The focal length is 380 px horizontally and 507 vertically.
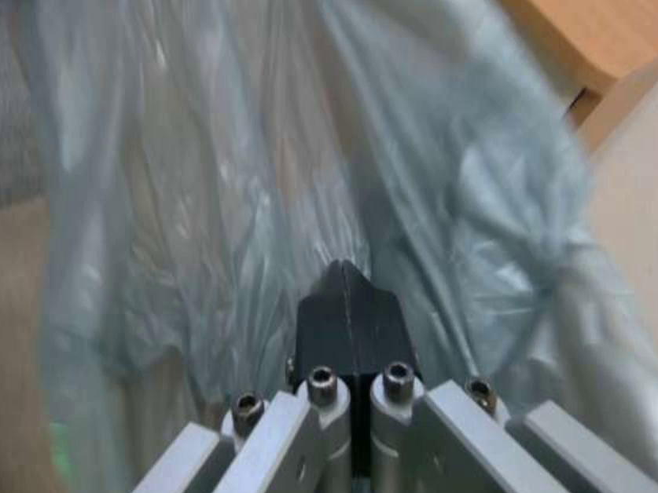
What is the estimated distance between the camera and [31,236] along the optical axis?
0.505 meters

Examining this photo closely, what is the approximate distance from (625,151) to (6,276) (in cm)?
87.1

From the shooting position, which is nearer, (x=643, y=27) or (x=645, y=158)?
(x=643, y=27)

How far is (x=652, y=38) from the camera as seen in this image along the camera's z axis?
359mm

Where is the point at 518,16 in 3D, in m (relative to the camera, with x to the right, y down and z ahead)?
(0.147, -0.134, 0.302)

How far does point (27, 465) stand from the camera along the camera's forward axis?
1.305 feet

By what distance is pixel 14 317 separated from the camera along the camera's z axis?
458mm

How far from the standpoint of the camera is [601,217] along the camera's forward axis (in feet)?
2.068

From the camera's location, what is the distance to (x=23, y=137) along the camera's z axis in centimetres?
56.4

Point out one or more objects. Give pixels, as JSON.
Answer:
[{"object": "film", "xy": [251, 159]}]

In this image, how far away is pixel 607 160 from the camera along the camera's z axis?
601mm

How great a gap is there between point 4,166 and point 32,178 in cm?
3.8

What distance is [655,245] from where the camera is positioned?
1.930 ft

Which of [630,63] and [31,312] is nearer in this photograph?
[630,63]

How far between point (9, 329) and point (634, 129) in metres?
0.862

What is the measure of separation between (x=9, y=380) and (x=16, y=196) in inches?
8.04

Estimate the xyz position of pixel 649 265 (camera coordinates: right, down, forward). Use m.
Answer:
(0.489, 0.022, 0.600)
